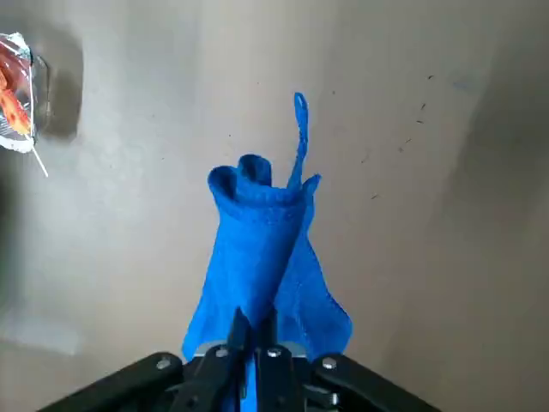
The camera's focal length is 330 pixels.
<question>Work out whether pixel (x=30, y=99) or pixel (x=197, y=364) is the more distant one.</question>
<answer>pixel (x=30, y=99)</answer>
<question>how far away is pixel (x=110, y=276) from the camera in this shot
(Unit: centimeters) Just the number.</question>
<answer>57.0</answer>
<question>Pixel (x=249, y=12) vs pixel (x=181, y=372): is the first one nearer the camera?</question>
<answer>no</answer>
